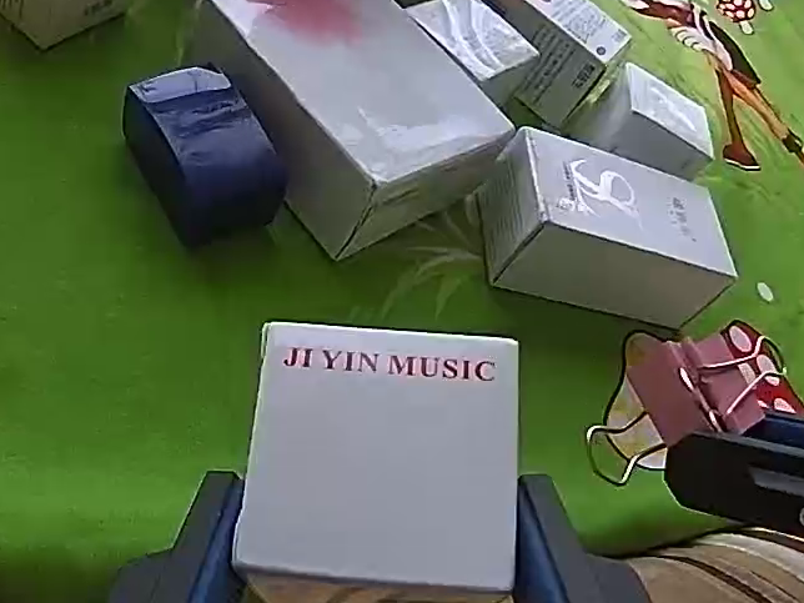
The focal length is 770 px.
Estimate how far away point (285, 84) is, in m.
0.210
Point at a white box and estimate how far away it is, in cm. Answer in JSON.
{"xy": [591, 230], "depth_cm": 22.6}
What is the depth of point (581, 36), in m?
0.283
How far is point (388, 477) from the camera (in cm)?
10.8
